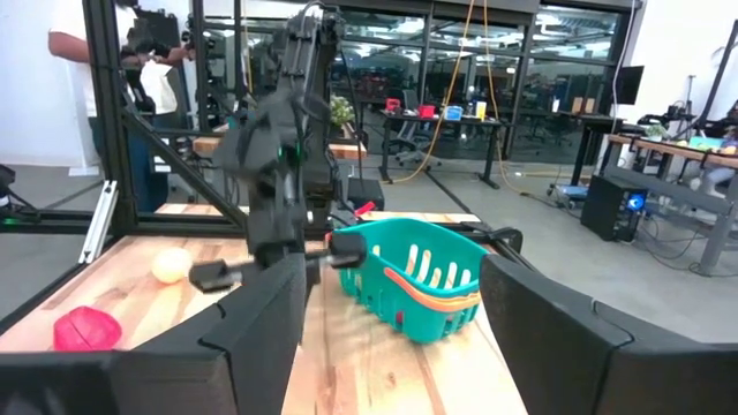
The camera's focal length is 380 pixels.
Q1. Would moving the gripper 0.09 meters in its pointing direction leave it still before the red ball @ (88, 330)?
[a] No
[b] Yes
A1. b

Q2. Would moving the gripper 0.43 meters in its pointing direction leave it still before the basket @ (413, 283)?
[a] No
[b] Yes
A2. a

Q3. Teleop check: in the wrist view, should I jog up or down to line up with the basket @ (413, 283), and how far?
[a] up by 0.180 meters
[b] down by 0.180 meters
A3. b

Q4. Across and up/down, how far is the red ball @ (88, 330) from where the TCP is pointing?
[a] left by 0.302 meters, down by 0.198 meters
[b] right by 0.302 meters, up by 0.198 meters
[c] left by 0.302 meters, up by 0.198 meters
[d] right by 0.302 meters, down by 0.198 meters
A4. a

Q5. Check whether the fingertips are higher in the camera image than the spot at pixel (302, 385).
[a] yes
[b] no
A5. a

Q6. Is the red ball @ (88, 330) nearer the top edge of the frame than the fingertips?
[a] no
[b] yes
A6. a

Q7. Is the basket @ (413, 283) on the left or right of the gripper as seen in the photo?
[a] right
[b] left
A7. a

